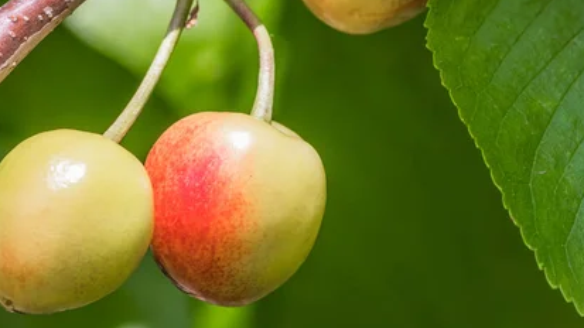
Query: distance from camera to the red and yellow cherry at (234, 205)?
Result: 0.164 m from the camera.
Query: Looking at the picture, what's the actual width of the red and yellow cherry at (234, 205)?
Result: That'd be about 0.019 m.
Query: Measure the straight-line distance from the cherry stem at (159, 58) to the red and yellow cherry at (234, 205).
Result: About 0.018 m, straight-line.
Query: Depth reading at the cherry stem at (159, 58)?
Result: Somewhere near 0.171 m.
